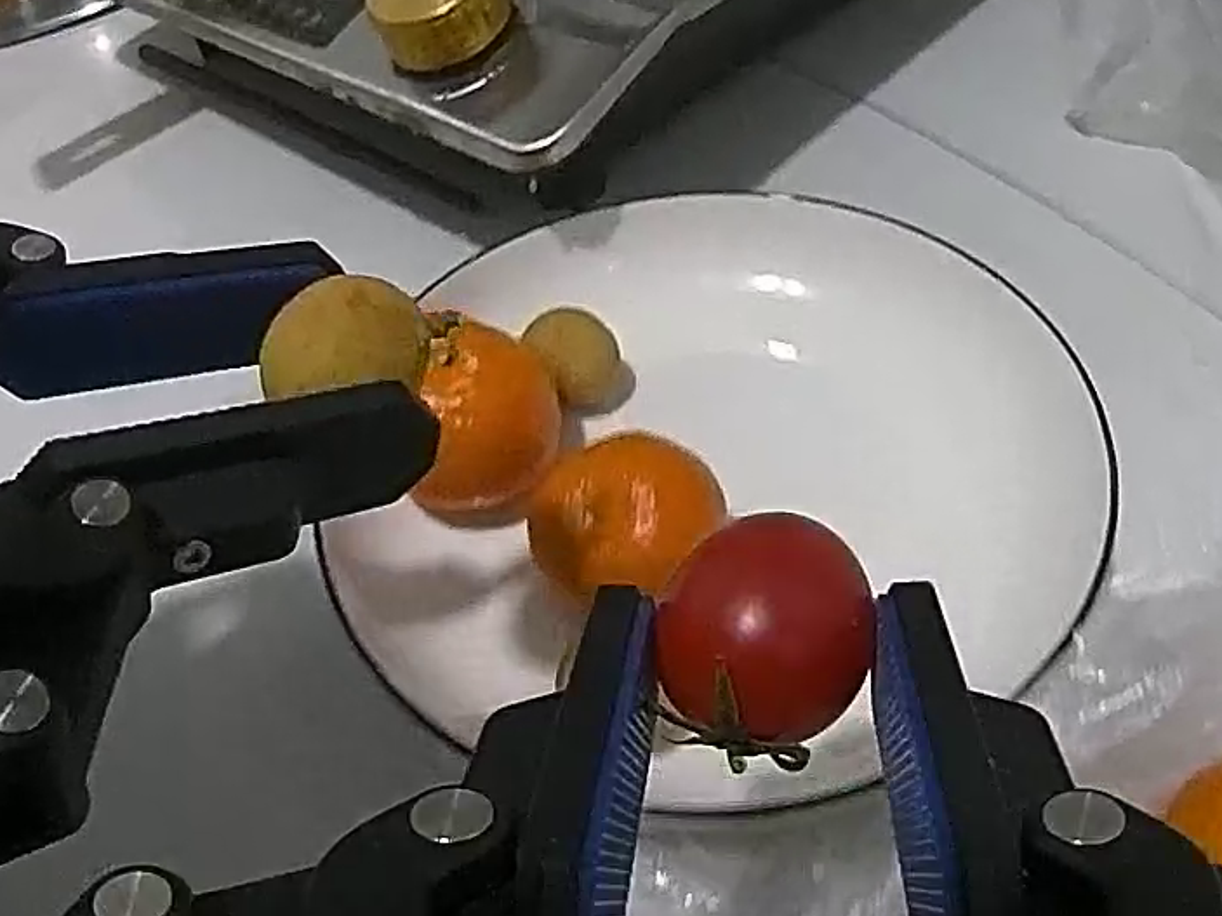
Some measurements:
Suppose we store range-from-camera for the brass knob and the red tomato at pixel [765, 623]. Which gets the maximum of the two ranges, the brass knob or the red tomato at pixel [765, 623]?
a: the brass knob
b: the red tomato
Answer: a
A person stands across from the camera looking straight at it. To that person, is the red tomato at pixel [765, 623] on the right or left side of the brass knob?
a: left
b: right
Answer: a
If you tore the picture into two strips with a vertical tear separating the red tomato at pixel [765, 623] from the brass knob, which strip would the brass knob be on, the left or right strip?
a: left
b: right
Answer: a
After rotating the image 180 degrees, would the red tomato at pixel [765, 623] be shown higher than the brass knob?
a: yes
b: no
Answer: a
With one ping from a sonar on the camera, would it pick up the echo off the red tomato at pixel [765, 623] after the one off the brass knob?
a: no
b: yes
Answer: a
